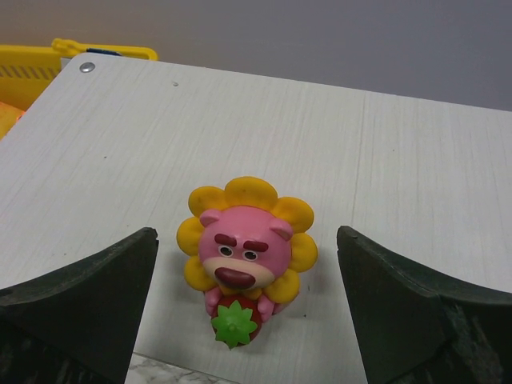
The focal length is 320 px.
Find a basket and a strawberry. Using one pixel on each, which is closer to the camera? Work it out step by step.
Basket: at (29, 68), depth ≈ 47.8 cm
Strawberry: at (237, 322), depth ≈ 12.2 cm
Compare the depths: 12.2 < 47.8
Answer: strawberry
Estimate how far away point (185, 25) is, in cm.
43.6
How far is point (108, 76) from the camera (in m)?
0.244
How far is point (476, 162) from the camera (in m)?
0.192
